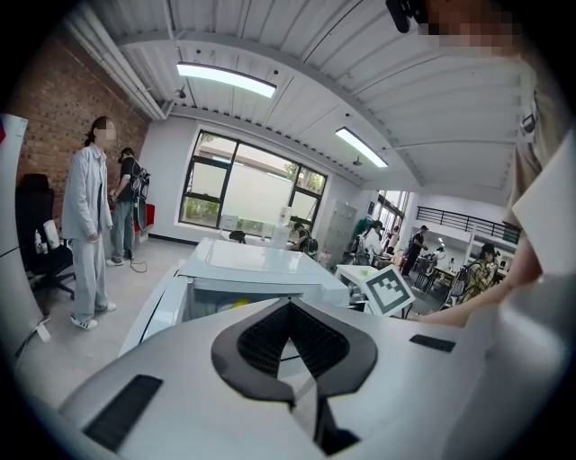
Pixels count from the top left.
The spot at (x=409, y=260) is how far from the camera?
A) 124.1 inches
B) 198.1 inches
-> A) 124.1 inches
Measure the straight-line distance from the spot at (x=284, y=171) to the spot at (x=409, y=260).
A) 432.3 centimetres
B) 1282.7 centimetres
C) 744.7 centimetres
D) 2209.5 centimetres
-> A) 432.3 centimetres
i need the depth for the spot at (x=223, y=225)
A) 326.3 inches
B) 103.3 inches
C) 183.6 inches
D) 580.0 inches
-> B) 103.3 inches
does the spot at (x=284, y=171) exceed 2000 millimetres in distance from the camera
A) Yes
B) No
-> A) Yes
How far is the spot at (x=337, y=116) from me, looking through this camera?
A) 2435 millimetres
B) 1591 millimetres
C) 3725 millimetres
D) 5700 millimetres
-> B) 1591 millimetres
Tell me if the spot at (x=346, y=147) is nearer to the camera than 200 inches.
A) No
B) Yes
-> B) Yes
